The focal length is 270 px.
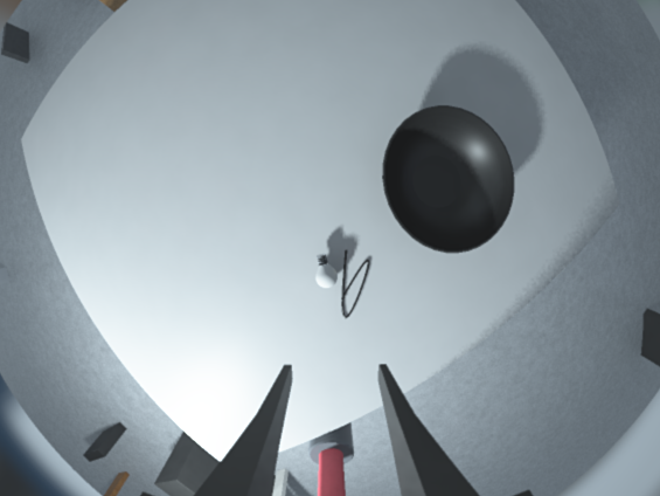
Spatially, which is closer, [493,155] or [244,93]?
[493,155]

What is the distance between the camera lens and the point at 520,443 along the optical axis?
1335mm

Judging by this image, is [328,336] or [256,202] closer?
[256,202]

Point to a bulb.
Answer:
(325,273)

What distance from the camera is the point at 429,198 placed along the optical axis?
0.37 m

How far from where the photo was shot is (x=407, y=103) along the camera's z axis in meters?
0.35

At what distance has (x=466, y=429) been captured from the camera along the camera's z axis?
50.28 inches

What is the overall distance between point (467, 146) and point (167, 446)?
7.339 ft

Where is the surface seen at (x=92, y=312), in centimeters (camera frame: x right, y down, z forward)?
(-48.6, 12.8, 40.3)

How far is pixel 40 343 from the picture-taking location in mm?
1217

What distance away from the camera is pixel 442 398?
1.23 m

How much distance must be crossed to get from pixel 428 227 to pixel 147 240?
16.98 inches

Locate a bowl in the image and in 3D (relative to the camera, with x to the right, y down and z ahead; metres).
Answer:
(447,179), at (0.169, -0.099, 0.362)

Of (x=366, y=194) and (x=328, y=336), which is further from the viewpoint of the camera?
(x=328, y=336)

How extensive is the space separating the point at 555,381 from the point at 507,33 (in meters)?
1.98

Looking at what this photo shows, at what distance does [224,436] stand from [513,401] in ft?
5.52

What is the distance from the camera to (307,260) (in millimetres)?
385

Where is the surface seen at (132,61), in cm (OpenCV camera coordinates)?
(-36.2, -34.1, 32.8)

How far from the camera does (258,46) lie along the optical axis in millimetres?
333
